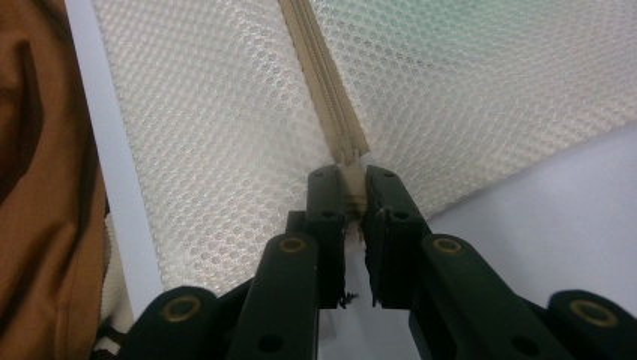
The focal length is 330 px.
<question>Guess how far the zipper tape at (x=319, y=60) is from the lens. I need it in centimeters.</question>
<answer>11.5 centimeters</answer>
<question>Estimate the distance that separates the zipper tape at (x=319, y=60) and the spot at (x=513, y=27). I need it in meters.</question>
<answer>0.092 meters</answer>
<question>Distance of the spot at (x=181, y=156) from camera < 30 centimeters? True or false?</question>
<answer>true</answer>
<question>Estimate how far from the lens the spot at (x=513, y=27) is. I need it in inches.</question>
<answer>5.6 inches</answer>
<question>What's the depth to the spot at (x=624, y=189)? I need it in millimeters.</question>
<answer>133 millimeters</answer>
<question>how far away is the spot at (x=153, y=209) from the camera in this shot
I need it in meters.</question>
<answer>0.126 meters</answer>
